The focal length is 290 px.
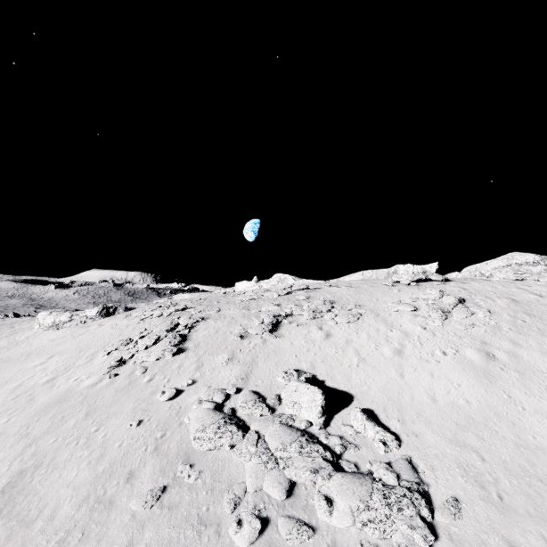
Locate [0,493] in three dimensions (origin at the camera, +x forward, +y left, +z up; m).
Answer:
(11.04, 10.40, -8.44)

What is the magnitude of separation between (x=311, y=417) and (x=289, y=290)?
728 inches

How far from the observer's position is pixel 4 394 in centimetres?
1886

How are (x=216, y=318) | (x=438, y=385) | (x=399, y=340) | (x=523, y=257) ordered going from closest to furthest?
(x=438, y=385)
(x=399, y=340)
(x=216, y=318)
(x=523, y=257)

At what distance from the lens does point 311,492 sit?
382 inches

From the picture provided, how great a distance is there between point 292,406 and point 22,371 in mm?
22211

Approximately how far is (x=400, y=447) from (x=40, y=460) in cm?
1498

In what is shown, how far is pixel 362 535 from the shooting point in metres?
8.33

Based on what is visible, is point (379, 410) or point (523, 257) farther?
point (523, 257)

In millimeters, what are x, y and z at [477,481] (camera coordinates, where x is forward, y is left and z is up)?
(9539, -6790, -6964)

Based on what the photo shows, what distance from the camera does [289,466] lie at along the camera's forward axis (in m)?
10.2

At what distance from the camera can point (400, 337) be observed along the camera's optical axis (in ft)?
60.3

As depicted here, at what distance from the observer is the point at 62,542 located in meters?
8.99

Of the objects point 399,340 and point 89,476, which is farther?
point 399,340

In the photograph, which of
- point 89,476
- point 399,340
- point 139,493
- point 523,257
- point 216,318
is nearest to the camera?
point 139,493

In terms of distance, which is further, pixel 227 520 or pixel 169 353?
pixel 169 353

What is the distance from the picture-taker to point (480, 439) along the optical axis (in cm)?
1107

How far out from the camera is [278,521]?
888 centimetres

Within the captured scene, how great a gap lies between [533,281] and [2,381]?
42363 millimetres

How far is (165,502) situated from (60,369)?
16.5 metres

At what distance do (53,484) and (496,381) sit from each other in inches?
776

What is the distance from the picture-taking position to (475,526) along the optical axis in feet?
27.3

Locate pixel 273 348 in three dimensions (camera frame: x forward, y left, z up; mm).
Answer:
(18751, 16, -4997)
